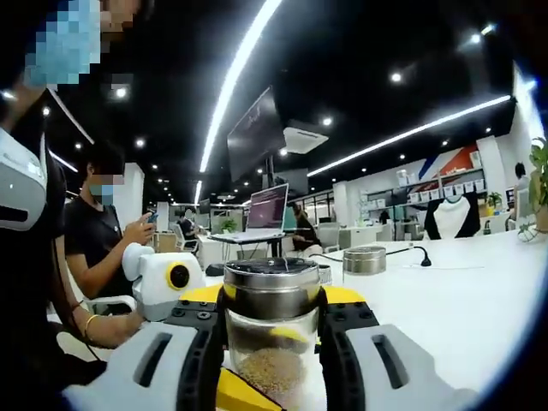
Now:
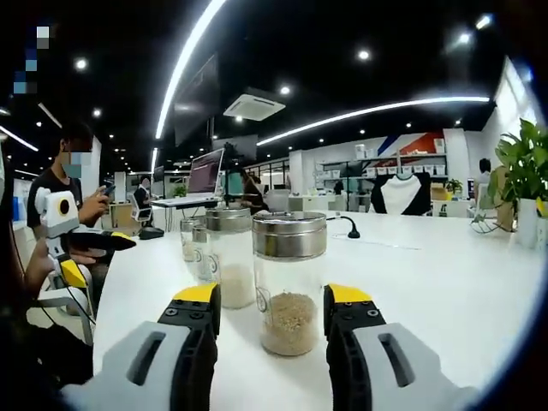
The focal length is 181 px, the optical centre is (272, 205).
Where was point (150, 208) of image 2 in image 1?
[196, 240]
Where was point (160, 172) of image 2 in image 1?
[206, 205]
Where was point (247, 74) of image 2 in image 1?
[288, 107]
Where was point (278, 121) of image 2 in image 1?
[322, 153]
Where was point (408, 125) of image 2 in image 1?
[445, 143]
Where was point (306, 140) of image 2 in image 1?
[350, 171]
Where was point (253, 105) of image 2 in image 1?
[297, 138]
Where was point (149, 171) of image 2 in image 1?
[192, 203]
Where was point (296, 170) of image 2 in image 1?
[341, 202]
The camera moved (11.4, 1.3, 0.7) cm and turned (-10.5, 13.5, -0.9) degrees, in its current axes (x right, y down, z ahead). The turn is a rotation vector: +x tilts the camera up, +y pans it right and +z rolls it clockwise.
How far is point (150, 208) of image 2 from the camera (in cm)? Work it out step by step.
Same point in image 1: (196, 240)
Lens distortion: too large to triangulate
Depth by eye: about 298.5 cm
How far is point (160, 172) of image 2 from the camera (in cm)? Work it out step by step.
Same point in image 1: (206, 205)
Lens distortion: too large to triangulate
Depth by eye: about 374.2 cm
